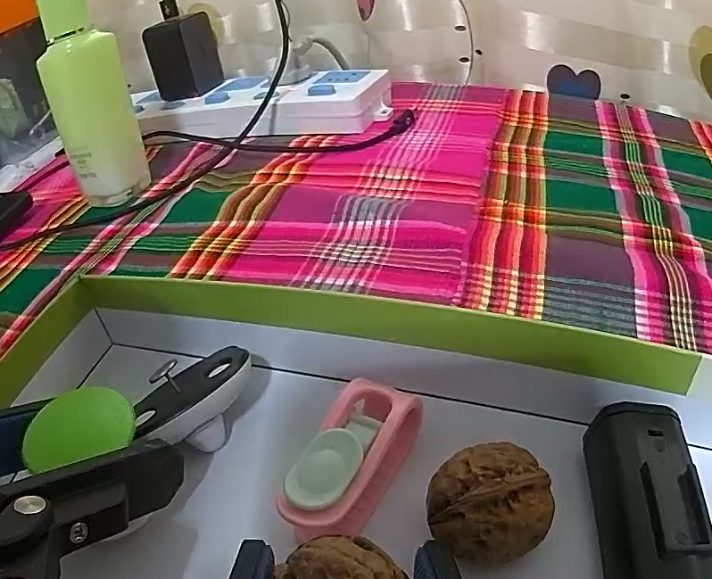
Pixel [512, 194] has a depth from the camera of 10.4 inches.
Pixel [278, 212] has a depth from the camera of 10.5 inches.
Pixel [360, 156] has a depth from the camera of 12.5 inches.
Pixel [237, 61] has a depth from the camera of 20.2 inches.
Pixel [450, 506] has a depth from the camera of 4.5 inches.
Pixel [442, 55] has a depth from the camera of 17.4 inches.
